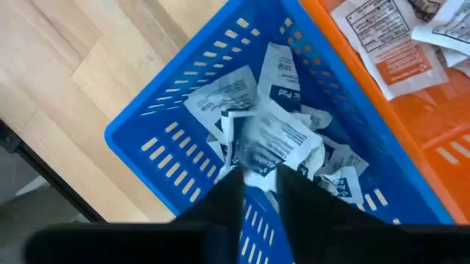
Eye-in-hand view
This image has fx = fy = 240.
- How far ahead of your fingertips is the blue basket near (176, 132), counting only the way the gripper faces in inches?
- About 2.3 in
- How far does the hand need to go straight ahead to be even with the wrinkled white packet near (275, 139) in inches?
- About 1.0 in
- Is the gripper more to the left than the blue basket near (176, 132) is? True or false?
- False
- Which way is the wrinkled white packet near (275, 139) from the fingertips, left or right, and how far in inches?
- 0.4 in right
